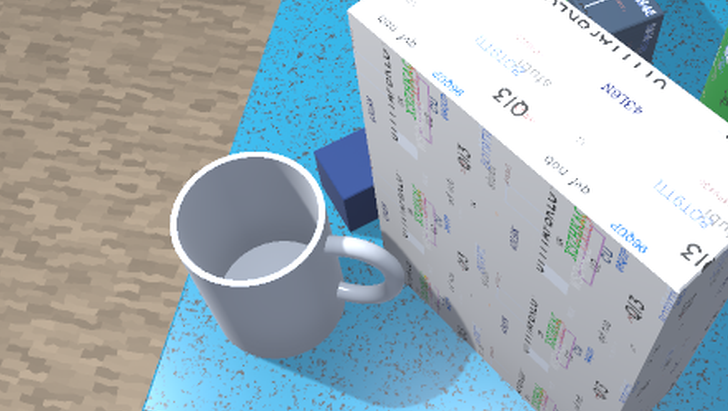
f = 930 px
Q: What's the camera depth reading for the point at 552,147? [inches] Tell me briefly.
A: Roughly 12.3 inches.
Q: Would the point at 30,32 be more than 38 inches from the camera in this shot?
A: yes
Q: Estimate the distance from the camera to the box at pixel 552,187. [inches] Tell me briefly.
A: 12.0 inches from the camera.
Q: How far does the point at 193,359 sit from the box at pixel 552,187? [inches] Tell me briefly.
A: roughly 10.6 inches
